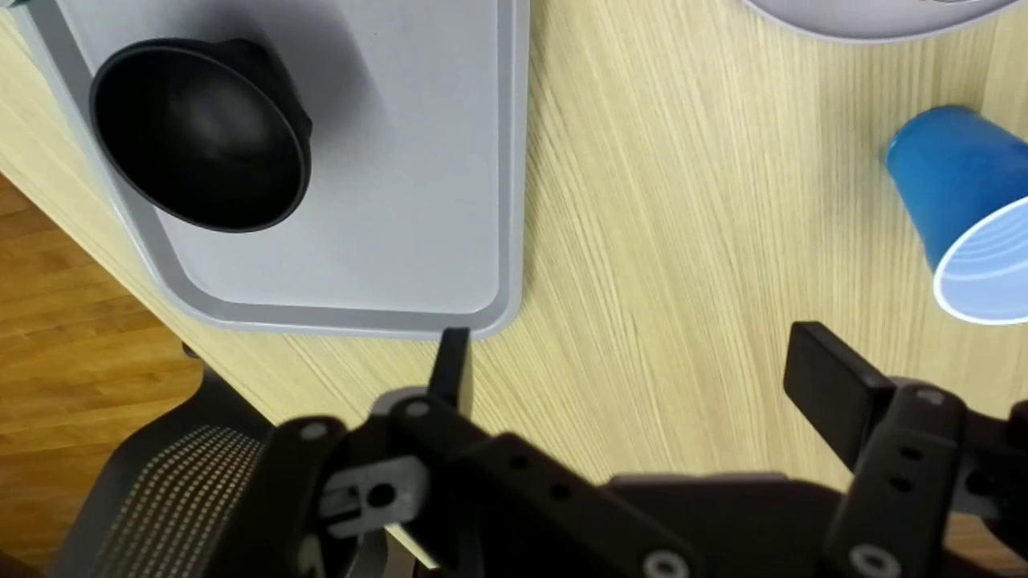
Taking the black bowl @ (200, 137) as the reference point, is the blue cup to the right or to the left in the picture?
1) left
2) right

2

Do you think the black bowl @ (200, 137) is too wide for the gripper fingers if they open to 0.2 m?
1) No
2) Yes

1

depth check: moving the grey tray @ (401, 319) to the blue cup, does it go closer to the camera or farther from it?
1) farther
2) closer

2

